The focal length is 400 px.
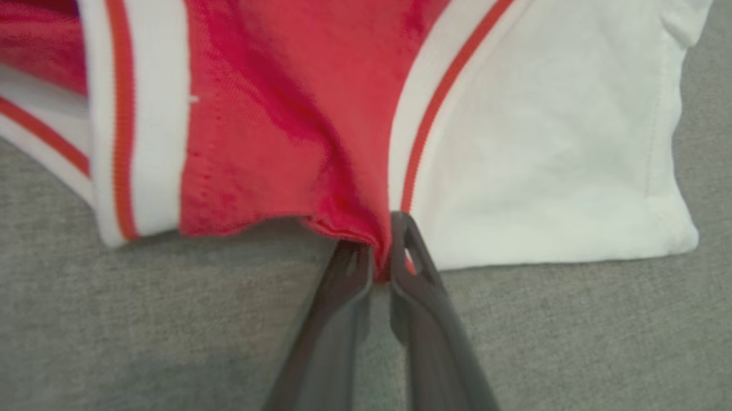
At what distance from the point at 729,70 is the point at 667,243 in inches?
5.46

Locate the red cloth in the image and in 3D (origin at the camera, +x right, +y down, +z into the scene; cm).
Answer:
(304, 85), at (-1.4, -2.7, 8.9)

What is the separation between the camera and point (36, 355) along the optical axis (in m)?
0.079

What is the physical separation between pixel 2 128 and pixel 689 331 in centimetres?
22.1

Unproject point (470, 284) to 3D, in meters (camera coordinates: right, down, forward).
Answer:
(0.031, 0.023, 0.118)

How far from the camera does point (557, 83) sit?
4.87 inches

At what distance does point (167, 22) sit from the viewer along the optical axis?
3.16 inches

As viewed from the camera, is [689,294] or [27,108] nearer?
[27,108]

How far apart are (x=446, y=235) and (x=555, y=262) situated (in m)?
0.042

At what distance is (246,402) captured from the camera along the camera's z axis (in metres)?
0.090

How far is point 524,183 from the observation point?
12.6 cm

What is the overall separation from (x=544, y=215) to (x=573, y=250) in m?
0.016

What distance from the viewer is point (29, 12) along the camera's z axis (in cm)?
8.1

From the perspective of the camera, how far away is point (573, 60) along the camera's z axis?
124 millimetres

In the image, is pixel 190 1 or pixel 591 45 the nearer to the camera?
pixel 190 1

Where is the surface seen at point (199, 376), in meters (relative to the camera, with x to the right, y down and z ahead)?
(-0.037, 0.038, 0.088)

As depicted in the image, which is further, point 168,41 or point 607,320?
point 607,320

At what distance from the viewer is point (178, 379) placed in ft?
0.285

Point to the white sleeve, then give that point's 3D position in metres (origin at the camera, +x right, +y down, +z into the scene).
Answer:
(564,151), at (0.064, -0.018, 0.129)
